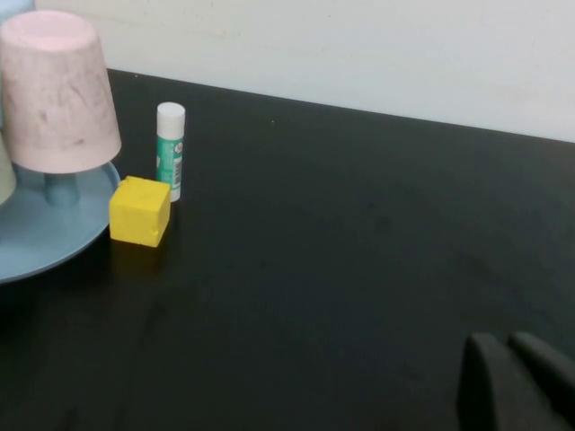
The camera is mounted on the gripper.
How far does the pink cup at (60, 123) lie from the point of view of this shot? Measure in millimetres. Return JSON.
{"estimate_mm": 313}
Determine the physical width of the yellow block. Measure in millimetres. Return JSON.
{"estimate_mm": 42}
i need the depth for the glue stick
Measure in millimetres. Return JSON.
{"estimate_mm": 374}
